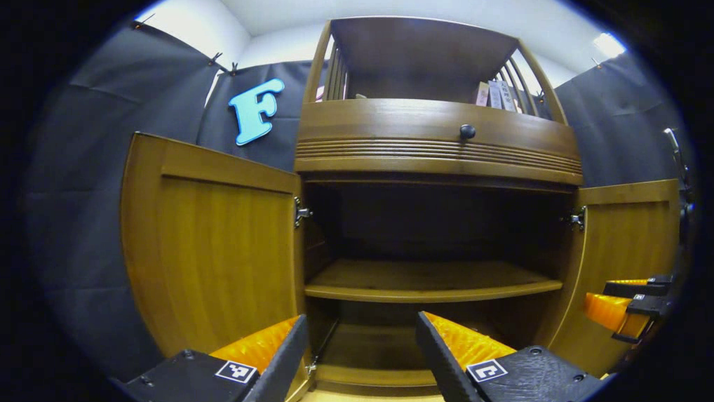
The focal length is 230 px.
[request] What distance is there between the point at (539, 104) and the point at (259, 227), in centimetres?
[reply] 106.1
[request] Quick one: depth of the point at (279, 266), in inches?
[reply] 11.6
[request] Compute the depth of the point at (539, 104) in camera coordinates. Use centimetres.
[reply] 61.2
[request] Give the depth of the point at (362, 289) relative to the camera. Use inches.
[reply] 13.8
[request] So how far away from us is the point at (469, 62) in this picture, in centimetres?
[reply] 58.0
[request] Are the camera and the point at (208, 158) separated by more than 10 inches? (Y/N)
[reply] N
